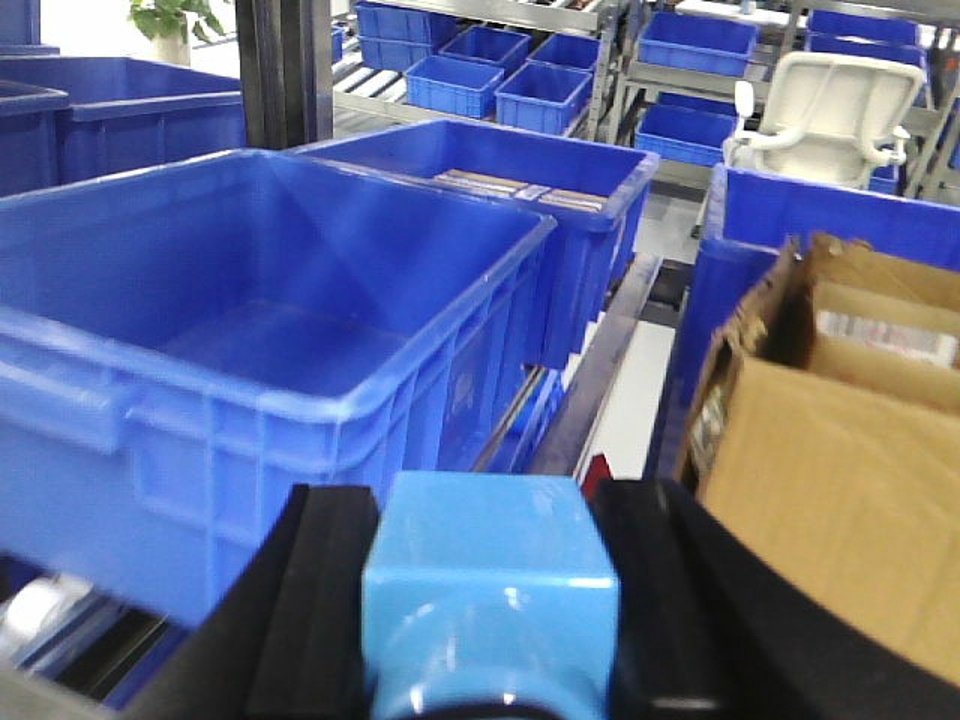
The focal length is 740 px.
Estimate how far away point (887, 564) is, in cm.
36.5
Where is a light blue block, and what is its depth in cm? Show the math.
Position in the image: (491, 563)
Edge pixels: (362, 595), (618, 595)
Apparent span = 618 - 362 = 256 px
True span ~ 3.0 cm
Distance from the camera = focal length * true span / apparent span = 740 * 3.0 / 256 = 8.7 cm
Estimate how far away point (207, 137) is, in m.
1.01
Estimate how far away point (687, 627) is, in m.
0.09
